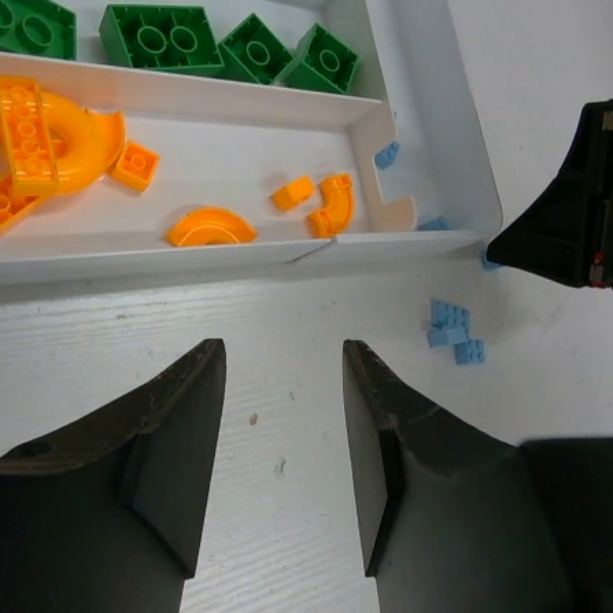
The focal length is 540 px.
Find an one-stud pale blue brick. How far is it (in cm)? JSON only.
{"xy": [450, 335], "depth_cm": 32.4}
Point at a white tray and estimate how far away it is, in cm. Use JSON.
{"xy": [231, 140], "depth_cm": 27.7}
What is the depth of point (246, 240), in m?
0.262
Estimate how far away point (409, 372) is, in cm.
31.9
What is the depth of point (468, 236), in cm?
30.6
